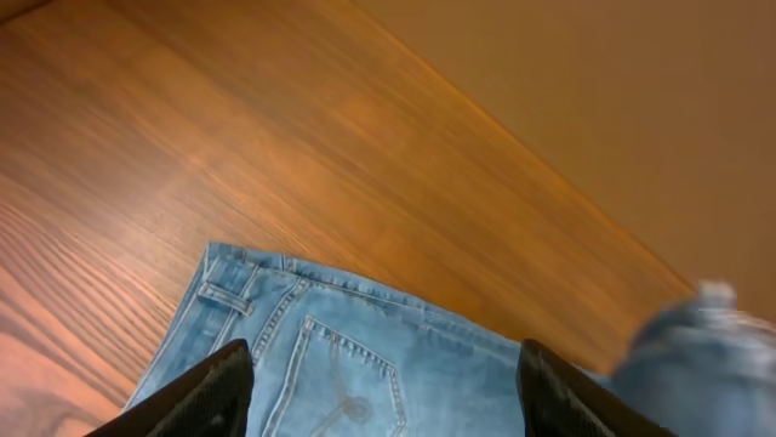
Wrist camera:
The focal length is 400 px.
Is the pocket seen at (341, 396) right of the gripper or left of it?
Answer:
left
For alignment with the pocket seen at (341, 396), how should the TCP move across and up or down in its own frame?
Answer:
5.0 cm left / 27.4 cm down
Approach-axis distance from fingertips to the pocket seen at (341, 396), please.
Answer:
21.6 cm
